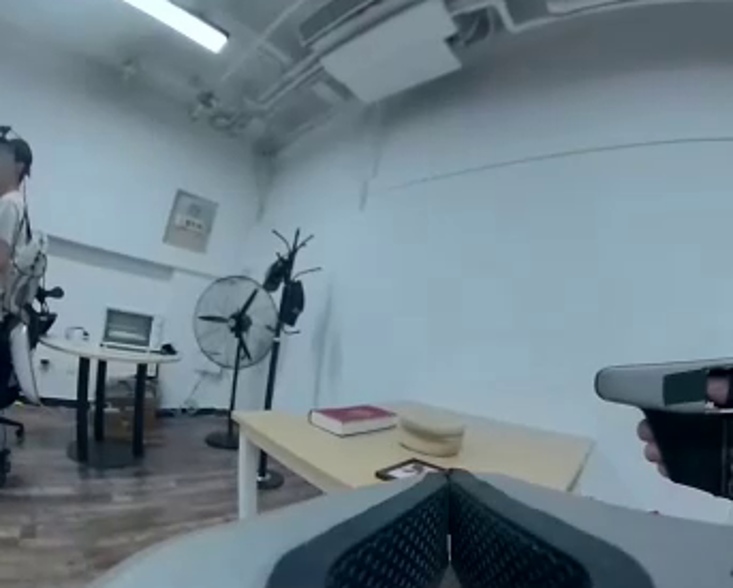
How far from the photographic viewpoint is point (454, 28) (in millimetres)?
1520

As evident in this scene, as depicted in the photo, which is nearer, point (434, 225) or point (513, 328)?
point (513, 328)

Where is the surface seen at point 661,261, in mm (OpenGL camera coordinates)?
(1180, 151, -971)

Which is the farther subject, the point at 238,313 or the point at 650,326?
the point at 238,313

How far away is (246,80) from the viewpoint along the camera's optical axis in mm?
2762

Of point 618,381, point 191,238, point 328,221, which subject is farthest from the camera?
point 191,238

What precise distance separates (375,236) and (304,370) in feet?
3.834

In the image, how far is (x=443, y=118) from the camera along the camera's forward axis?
203.7cm

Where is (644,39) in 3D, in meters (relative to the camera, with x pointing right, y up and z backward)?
(1.455, 1.496, -1.123)

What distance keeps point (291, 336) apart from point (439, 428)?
207.0cm

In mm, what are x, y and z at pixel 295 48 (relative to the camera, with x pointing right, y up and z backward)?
(-657, 2015, -2368)

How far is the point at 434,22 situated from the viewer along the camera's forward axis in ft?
4.963

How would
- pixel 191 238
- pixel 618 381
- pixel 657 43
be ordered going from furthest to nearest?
pixel 191 238 > pixel 657 43 > pixel 618 381

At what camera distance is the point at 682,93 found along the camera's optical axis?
0.956m

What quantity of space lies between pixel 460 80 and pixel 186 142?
8.904 ft

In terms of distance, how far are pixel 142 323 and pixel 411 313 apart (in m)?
1.822

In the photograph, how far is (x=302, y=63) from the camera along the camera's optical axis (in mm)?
2352

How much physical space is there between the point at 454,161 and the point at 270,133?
2.420 m

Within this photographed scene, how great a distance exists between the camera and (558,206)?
1351 millimetres

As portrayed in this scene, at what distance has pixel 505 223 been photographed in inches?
60.77

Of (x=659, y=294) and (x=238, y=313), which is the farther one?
(x=238, y=313)

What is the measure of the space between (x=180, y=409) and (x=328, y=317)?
6.905 feet

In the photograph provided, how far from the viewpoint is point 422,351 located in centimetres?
175.2
